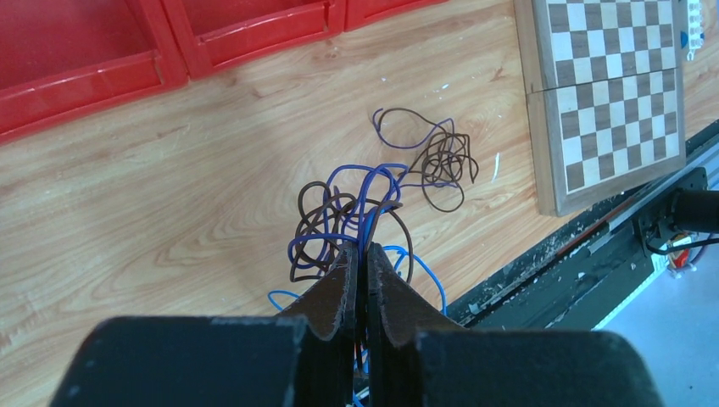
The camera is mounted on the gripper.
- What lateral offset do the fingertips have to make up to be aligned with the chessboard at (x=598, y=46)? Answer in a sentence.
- I'd say 10.9 inches right.
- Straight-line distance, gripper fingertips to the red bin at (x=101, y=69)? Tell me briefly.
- About 7.3 inches from the red bin at (x=101, y=69).
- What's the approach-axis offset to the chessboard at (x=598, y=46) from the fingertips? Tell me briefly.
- Something like 13.4 inches.
